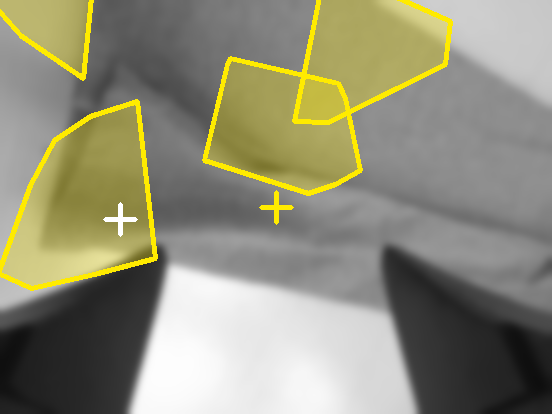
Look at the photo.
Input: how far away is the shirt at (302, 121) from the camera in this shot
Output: About 0.237 m
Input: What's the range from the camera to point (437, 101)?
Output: About 0.261 m
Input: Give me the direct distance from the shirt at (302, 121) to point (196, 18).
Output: About 0.086 m
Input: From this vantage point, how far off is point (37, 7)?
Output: About 0.179 m
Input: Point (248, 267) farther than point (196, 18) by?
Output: About 0.054 m
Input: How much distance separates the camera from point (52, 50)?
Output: About 0.187 m
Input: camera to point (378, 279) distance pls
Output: About 0.299 m
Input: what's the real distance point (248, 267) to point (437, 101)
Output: About 0.179 m
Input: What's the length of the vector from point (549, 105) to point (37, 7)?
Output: About 0.357 m
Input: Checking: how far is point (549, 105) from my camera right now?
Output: About 0.294 m
